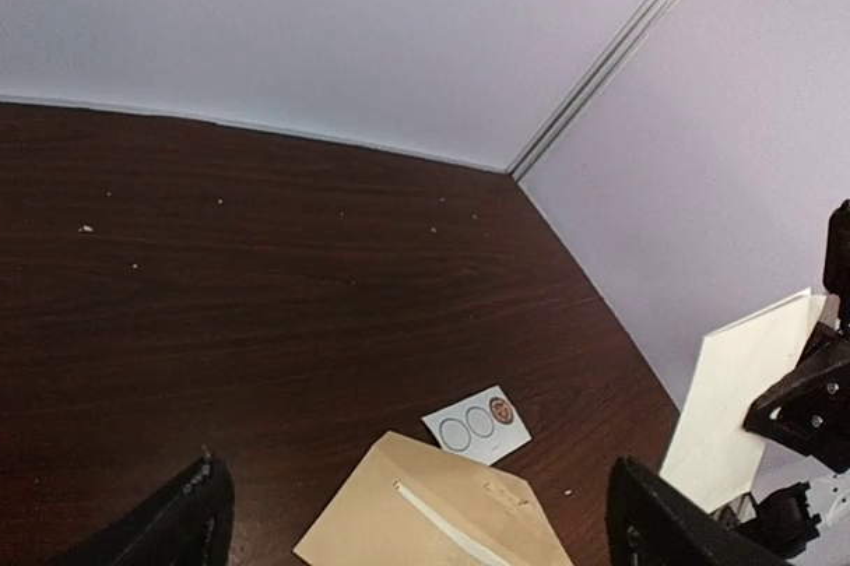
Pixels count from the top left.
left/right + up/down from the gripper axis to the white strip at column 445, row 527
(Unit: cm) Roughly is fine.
right 2 centimetres, then down 24 centimetres
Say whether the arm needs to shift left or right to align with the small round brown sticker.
right
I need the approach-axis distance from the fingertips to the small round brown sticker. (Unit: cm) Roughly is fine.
28 centimetres
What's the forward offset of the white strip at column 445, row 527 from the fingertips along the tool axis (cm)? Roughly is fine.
14 centimetres
